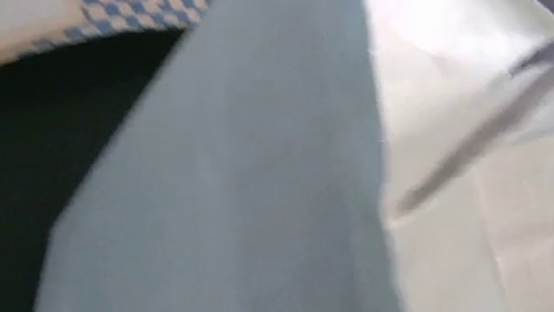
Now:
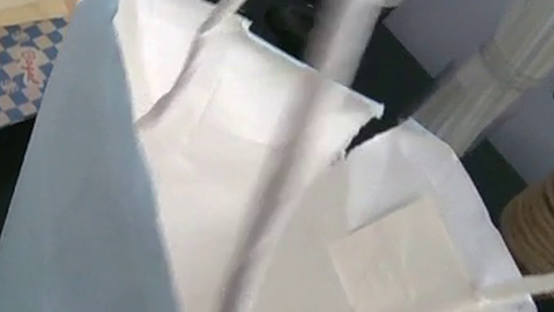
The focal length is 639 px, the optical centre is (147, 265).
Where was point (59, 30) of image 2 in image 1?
out of view
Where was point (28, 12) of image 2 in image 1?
out of view
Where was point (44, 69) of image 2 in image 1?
out of view
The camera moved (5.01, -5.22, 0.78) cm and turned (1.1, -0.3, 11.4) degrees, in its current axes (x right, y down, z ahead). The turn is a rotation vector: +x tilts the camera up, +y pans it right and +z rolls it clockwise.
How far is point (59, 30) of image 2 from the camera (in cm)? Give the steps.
In image 1: out of view, so can't triangulate
Depth: about 47.9 cm
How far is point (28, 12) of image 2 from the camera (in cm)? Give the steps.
In image 1: out of view, so can't triangulate
Depth: about 45.7 cm
